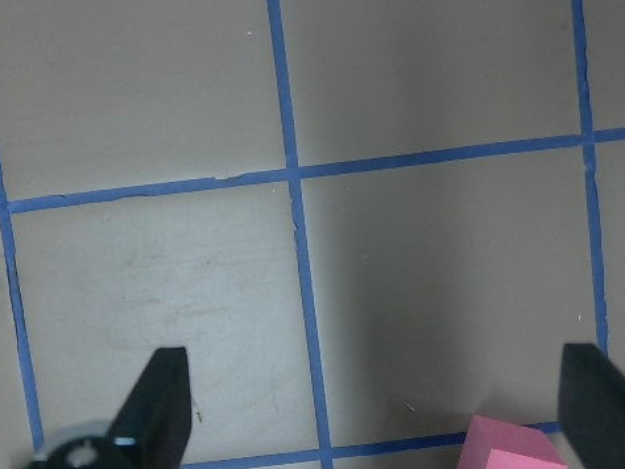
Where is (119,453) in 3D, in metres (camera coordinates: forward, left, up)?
(0.106, 0.032, -0.037)

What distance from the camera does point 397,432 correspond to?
519mm

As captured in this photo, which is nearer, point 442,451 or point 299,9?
point 299,9

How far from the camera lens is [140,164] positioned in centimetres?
49.8

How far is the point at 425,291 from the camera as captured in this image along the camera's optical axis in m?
0.504

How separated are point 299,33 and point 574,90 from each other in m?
0.223

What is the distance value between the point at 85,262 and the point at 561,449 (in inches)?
16.67

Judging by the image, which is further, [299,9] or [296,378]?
[296,378]

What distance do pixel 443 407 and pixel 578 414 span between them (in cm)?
40.0

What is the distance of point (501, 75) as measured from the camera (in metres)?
0.482

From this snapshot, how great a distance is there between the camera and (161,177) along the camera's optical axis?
0.498 m

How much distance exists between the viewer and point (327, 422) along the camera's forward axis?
52.0 cm

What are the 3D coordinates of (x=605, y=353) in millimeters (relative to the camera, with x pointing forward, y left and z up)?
(507, -243, -99)

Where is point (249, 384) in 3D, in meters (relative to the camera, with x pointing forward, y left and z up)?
(0.518, 0.052, -0.124)

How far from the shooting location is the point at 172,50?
1.594 feet

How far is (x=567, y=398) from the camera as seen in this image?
0.140 meters

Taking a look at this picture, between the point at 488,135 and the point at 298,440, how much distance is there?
11.67 inches

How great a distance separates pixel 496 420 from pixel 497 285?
113 millimetres

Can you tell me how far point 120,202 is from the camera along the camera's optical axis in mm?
502

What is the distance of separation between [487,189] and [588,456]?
1.257ft
